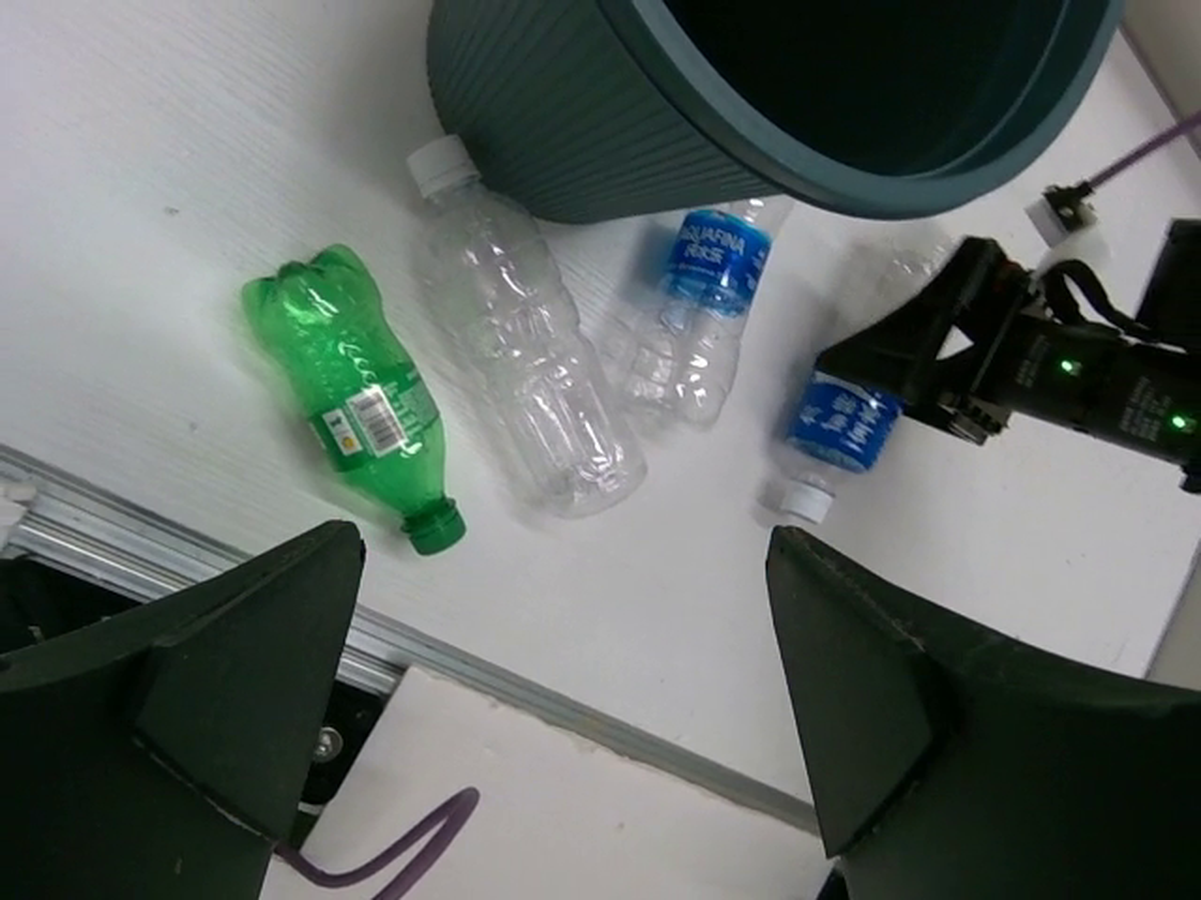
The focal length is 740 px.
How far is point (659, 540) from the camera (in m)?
0.49
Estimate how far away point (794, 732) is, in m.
0.56
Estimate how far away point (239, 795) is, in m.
0.10
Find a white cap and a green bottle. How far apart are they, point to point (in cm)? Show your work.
White cap: pixel (440, 167), depth: about 37.2 cm
Green bottle: pixel (314, 314), depth: about 33.9 cm
Offset in the image plane: about 9.6 cm
Depth offset = 37.2 - 33.9 = 3.3 cm
Straight-line distance = sqrt(offset in the image plane^2 + depth offset^2) = sqrt(9.6^2 + 3.3^2) = 10.2 cm
